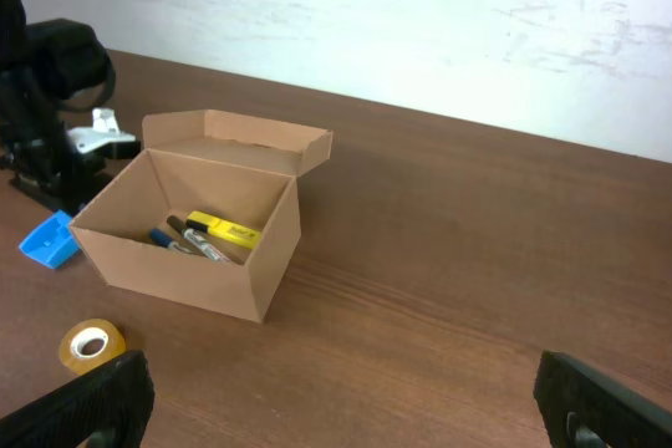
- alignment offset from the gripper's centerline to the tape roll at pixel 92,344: Left by 26.5cm, down by 21.5cm
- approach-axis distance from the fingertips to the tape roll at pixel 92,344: 25.1cm
